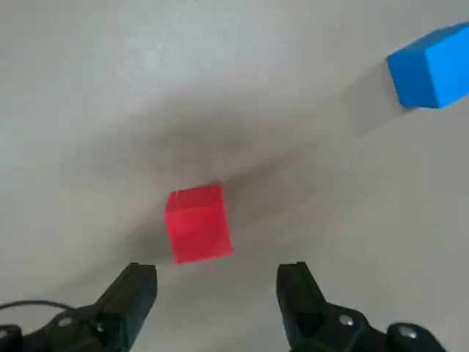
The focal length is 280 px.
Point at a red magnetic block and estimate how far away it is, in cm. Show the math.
Position in the image: (196, 220)
Endpoints: (167, 229), (226, 218)
Size in pixels = sqrt((226 - 167)^2 + (229 - 218)^2) = 60 px
Real size: about 3.3 cm
Distance = focal length * real size / size in pixels = 280 * 3.3 / 60 = 15.4 cm
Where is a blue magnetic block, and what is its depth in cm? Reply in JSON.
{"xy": [429, 70], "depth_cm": 15.5}
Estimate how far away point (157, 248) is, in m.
0.20
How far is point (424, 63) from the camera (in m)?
0.15
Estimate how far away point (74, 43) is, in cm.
16.3
